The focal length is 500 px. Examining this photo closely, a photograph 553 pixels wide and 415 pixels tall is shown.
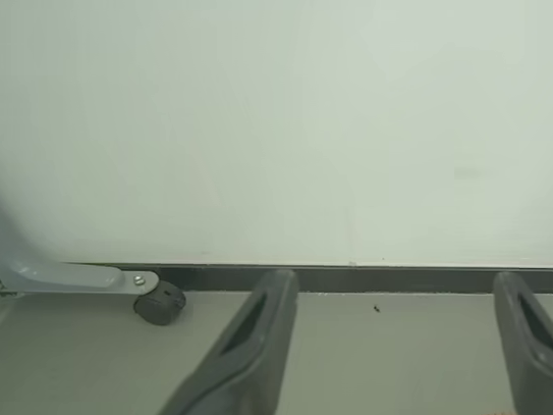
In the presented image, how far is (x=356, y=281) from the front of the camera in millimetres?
728

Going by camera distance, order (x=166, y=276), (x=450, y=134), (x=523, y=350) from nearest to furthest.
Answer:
(x=523, y=350) < (x=450, y=134) < (x=166, y=276)

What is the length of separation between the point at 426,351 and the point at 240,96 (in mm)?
398

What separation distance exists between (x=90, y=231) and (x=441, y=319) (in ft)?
1.669

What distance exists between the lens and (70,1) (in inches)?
23.07

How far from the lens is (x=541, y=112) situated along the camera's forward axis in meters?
0.549

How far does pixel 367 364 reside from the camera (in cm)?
63.0

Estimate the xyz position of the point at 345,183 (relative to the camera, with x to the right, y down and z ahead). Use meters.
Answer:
(0.090, -0.032, 0.647)

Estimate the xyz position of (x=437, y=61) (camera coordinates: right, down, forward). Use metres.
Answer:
(0.177, -0.162, 0.544)

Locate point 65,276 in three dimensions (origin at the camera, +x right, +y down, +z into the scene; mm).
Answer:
(-276, 95, 731)

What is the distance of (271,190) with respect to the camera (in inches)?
26.43

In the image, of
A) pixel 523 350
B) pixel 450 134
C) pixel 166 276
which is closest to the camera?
pixel 523 350

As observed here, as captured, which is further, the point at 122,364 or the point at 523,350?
the point at 122,364

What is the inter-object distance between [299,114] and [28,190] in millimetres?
378

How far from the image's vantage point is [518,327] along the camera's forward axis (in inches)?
3.56

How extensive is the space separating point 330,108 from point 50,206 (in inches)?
15.87

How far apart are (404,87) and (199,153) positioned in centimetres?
26.5

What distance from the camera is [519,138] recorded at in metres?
0.572

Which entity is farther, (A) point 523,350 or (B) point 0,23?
(B) point 0,23

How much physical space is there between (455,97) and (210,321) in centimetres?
45.0

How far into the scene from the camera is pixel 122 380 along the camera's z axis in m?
0.665

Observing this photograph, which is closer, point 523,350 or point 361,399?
point 523,350

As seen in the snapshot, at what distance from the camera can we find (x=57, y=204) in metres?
0.736
